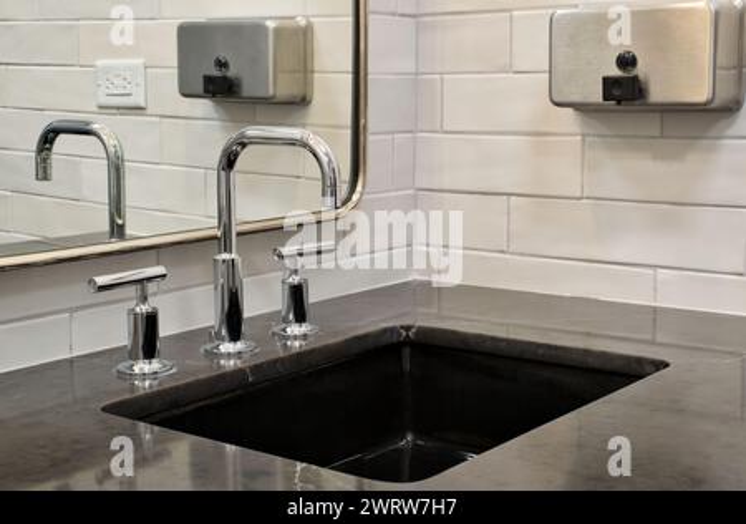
[request] how long the chrome faucet at (x=229, y=226) in real life
Tell me briefly.
[reply] I'd say 0.21 m.
[request] Give an estimate of the distance between the black undermount sink at (x=398, y=403) and the faucet handle at (x=140, y=324). Tell me briefly.
[reply] They're about 0.31 m apart.
[request] How long is the faucet handle at (x=140, y=324) in actual size? Tell me briefly.
[reply] My estimate is 0.09 m.
